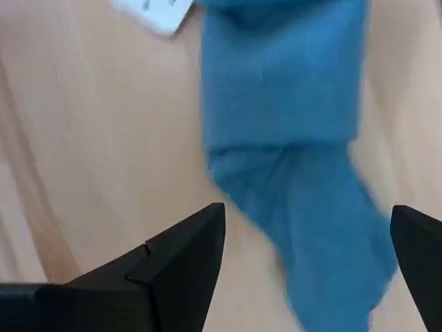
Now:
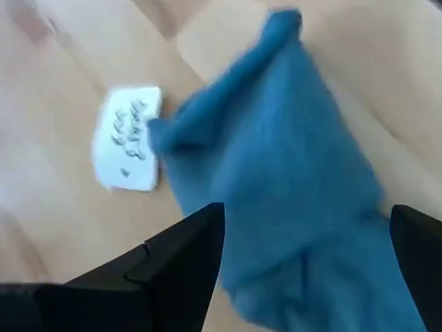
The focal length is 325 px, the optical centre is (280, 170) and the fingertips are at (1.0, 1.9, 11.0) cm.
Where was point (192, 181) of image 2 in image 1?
[226, 51]
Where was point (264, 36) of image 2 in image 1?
out of view
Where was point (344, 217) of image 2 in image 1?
[324, 138]
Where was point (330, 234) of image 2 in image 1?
[309, 144]
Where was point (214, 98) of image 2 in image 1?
out of view
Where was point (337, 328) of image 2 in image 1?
[279, 216]
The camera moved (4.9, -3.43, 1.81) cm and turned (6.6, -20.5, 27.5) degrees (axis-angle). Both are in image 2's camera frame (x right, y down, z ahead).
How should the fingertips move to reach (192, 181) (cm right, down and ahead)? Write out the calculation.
Match in image 1: (226, 51)
Lens distortion: small
Corrected for the turn = (226, 51) rotated by (-6.6, 20.5, -27.5) degrees = (301, 102)
Disparity in x = 301 - 192 = 109 px
Pixels from centre = 301 - 280 = 21 px
Depth = (focal length * move right - pixels from centre * move ahead) / disparity = (325 * 4.9 - 21 * 1.81) / 109 = (1592.5 - 38.01) / 109 = 1554.49 / 109 = 14.3 cm
Right of the camera = (x - centre x) * depth / focal length = (192 - 280) * 14.3 / 325 = -3.9 cm
Down from the camera = (y - centre y) * depth / focal length = (181 - 170) * 14.3 / 325 = 0.5 cm
Offset = (right, down, depth) - fingertips = (-3.9, 0.5, 14.3) - (1.0, 1.9, 11.0) = (-4.9, -1.4, 3.3) cm
Would the fingertips close on that exact spot? no
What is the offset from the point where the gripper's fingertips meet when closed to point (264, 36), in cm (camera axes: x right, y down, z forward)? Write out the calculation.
Match in image 1: out of view, so can't triangulate
Depth ≈ 12.3 cm
Right of the camera = (x - centre x) * depth / focal length = (264 - 280) * 12.3 / 325 = -0.6 cm
Down from the camera = (y - centre y) * depth / focal length = (36 - 170) * 12.3 / 325 = -5.1 cm
Offset = (right, down, depth) - fingertips = (-0.6, -5.1, 12.3) - (1.0, 1.9, 11.0) = (-1.6, -7.0, 1.3) cm
Would the fingertips close on that exact spot? no
